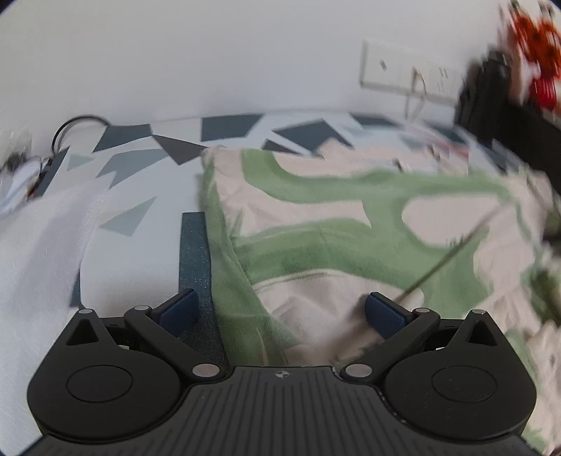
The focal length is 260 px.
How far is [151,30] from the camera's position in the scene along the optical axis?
0.29 m

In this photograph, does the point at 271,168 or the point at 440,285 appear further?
the point at 271,168

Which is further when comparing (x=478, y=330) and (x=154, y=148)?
(x=154, y=148)

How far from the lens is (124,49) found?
29.7 centimetres

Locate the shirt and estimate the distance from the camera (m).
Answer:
(351, 224), 0.180 m

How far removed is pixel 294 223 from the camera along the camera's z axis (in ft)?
0.59

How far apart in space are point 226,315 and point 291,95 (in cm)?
42.0

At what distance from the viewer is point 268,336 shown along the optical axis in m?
0.12

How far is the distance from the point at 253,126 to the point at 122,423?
40.0 cm

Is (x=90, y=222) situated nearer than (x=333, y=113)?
Yes

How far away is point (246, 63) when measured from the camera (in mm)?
376

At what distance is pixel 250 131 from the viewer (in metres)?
0.36

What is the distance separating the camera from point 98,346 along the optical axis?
2.35 inches

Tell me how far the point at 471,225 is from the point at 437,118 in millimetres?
460

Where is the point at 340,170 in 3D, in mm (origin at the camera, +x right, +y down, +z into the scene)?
(57, -59, 243)

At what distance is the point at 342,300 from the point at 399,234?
0.08 meters

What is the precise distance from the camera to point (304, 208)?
0.19 meters

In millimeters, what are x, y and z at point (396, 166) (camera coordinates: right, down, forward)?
(146, -83, 301)
